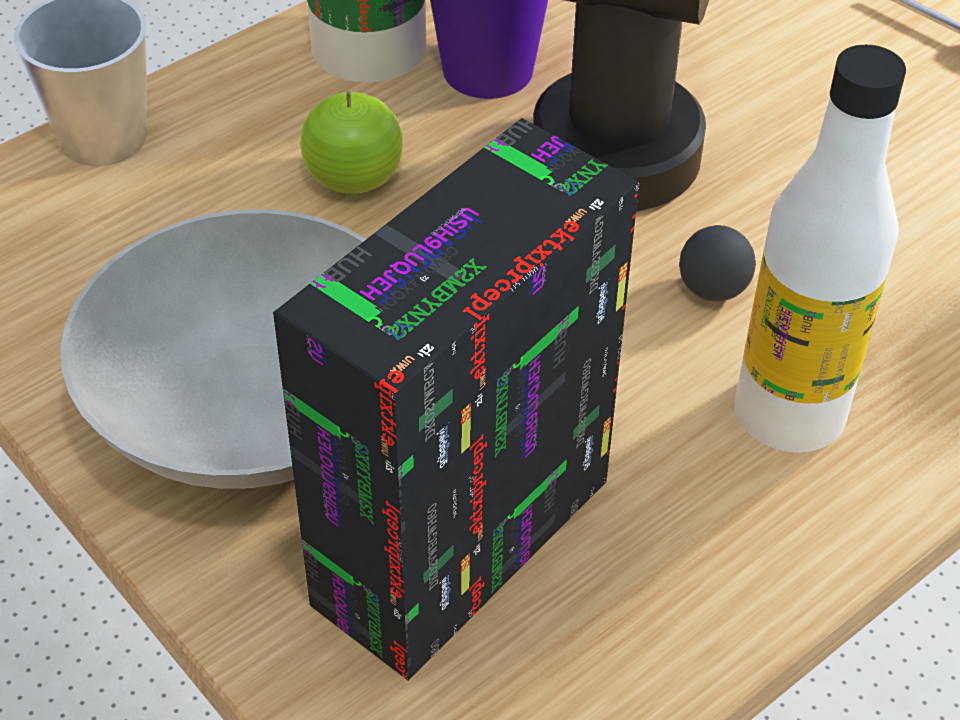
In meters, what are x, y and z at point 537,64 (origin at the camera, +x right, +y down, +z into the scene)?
(0.038, -0.193, 1.073)

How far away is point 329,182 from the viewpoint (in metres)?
0.96

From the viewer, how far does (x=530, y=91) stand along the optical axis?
1.05 m

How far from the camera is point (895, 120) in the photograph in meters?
1.04

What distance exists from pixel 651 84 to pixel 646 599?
0.31 metres

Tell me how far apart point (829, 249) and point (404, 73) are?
1.306 feet

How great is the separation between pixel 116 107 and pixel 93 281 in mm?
152

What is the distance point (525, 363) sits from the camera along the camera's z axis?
0.69 meters

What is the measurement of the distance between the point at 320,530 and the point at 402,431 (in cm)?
11.8

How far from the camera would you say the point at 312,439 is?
2.241 feet

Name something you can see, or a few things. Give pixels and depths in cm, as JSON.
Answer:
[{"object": "ball", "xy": [717, 263], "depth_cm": 90.2}, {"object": "cup", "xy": [95, 96], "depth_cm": 95.4}]

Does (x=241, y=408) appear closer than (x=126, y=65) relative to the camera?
Yes

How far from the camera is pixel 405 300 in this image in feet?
2.11

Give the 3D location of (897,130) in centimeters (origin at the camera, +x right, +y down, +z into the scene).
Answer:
(26.3, -14.4, 103.3)

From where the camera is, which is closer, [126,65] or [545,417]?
[545,417]

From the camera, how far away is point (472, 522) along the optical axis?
0.73 m

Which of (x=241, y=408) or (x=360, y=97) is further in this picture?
(x=360, y=97)

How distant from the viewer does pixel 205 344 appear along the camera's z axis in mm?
901
